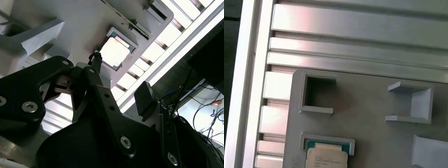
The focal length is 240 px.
> What's the range from the camera to the spot at <445, 7>?
About 29.7 centimetres.
> Find the depth of the spot at <406, 144>.
About 26.8 centimetres.
> Please give distance of the spot at <432, 117> from the spot at <398, 33>.
About 10.2 centimetres.
> What is the depth value of the spot at <398, 33>?
About 29.0 centimetres.
> Determine the distance from the spot at <311, 15> to the spot at <446, 34>.
About 15.6 centimetres.
> does the camera sit more than 60 centimetres from the spot at <432, 117>
No.
